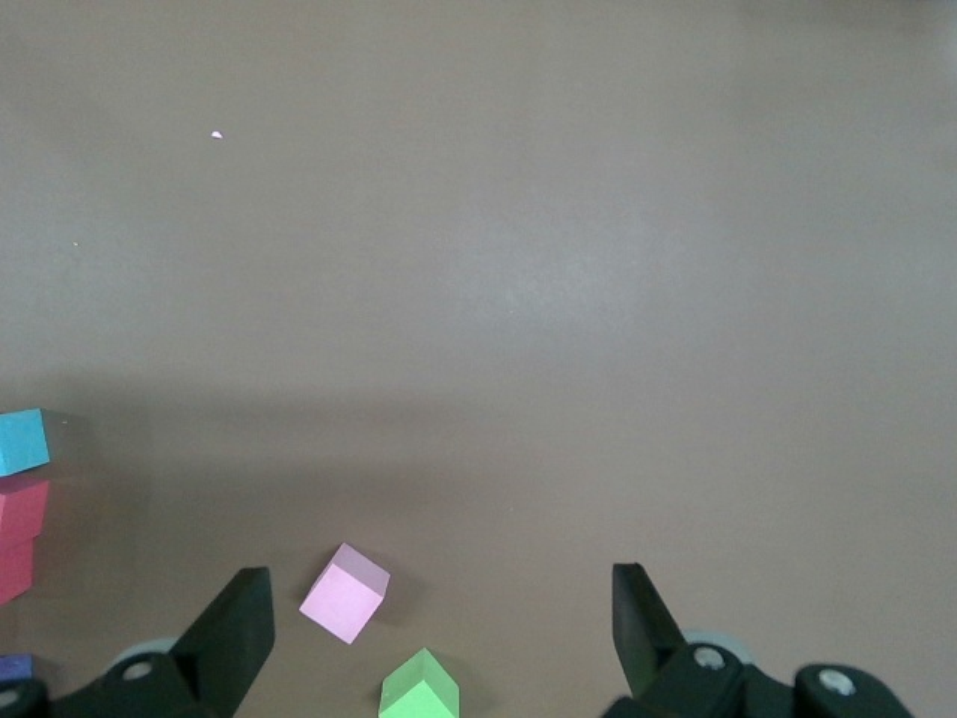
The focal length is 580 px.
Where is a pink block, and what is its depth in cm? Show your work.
Pixel: (347, 591)
Edges: (320, 575), (372, 612)
Apparent size = sqrt((372 - 320)^2 + (612 - 575)^2) = 64 px
Physical size ≈ 6.4 cm
Distance from the camera = focal length * physical size / apparent size = 580 * 6.4 / 64 = 58.0 cm
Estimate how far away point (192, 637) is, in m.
0.12
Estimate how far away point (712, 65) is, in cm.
60.3
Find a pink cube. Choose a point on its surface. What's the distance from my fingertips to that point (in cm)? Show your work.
Where the fingertips would meet: at (444, 572), depth ≈ 16.4 cm
Pink cube: at (24, 492), depth ≈ 57.8 cm
Ahead = object depth - fingertip depth = 57.8 - 16.4 = 41.4 cm
Right of the fingertips ≈ -45.1 cm
Down from the fingertips ≈ 7.3 cm
Straight-line distance = sqrt(ahead^2 + right^2 + down^2) = sqrt(41.4^2 + (-45.1)^2 + 7.3^2) = 61.7 cm
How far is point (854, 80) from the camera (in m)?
0.61
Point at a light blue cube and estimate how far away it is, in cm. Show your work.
Pixel: (24, 449)
Edges: (16, 413), (25, 469)
Apparent size = sqrt((25 - 16)^2 + (469 - 413)^2) = 57 px
Physical size ≈ 5.7 cm
Distance from the camera = focal length * physical size / apparent size = 580 * 5.7 / 57 = 58.0 cm
